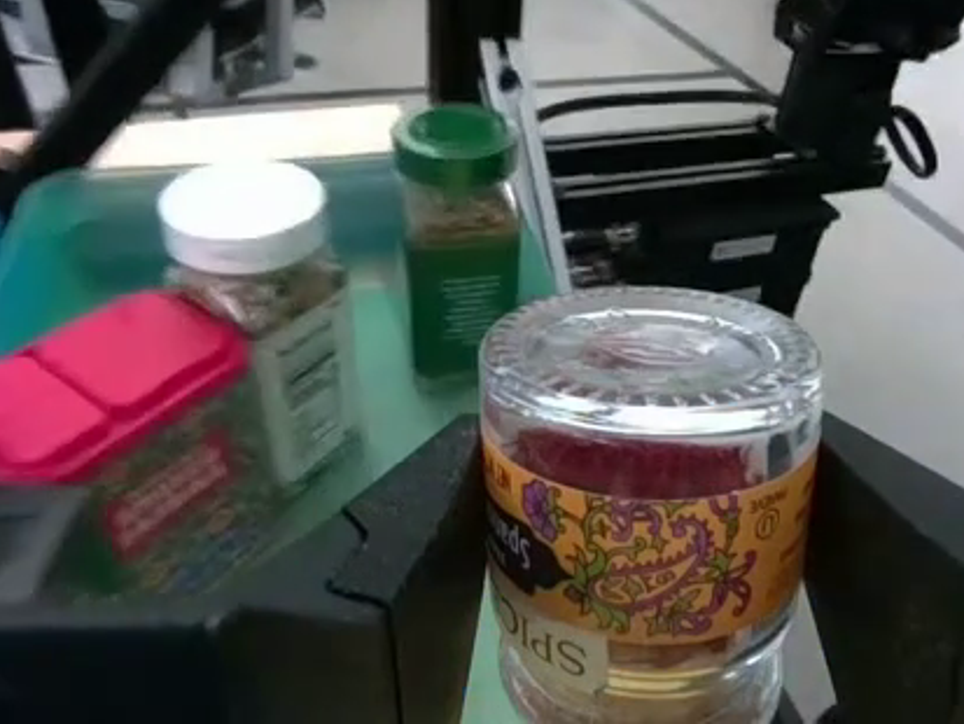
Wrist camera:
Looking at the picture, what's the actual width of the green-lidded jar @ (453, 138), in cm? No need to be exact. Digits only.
4
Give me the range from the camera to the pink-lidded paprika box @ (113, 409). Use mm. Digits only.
186
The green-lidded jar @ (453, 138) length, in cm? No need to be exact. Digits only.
10
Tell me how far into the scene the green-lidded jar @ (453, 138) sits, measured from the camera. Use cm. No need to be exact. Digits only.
26
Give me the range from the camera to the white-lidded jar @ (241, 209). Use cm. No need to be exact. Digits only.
22
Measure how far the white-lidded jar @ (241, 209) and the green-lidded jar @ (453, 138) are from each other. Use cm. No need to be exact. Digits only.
8
